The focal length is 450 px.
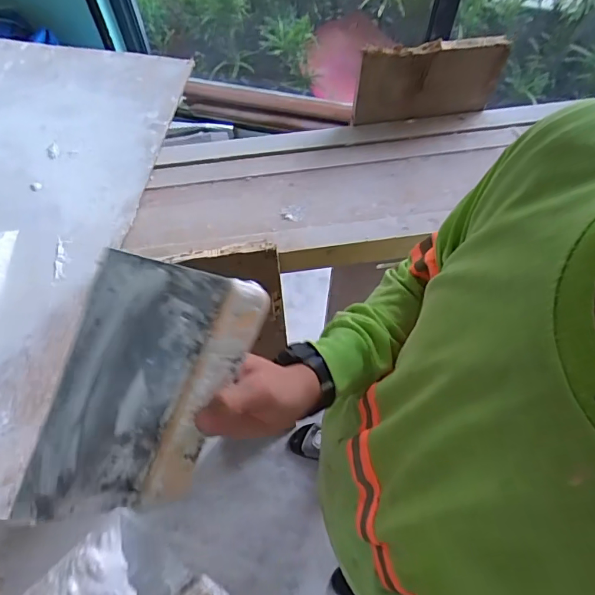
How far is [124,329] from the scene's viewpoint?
0.907 feet

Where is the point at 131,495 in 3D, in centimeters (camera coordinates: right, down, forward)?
(-12.5, 14.9, 33.6)

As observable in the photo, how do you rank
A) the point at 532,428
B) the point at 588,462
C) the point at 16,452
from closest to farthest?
the point at 588,462 → the point at 532,428 → the point at 16,452

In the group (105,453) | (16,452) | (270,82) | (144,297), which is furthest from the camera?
(270,82)

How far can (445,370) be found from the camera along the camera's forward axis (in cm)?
29.2

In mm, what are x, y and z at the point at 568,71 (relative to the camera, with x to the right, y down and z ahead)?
(1085, -906, 1794)

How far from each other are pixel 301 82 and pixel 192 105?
0.474m

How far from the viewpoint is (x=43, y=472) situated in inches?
11.32

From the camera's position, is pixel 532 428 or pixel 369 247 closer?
pixel 532 428

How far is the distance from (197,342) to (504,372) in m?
0.195

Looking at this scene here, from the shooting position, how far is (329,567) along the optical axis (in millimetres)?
1244

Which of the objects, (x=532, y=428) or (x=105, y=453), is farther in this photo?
(x=105, y=453)

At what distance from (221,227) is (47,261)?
0.243 metres

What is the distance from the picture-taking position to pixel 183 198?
68.6 cm

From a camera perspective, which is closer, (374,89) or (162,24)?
(374,89)

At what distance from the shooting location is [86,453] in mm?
300

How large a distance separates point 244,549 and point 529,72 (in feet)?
6.572

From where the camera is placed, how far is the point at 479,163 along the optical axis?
70.3 cm

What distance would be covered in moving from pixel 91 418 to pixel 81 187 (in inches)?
19.04

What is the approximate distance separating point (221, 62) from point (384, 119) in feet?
5.182

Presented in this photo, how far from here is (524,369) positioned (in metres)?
0.231

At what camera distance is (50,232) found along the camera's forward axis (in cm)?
63.2

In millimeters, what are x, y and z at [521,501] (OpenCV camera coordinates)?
(111, 101, 223)
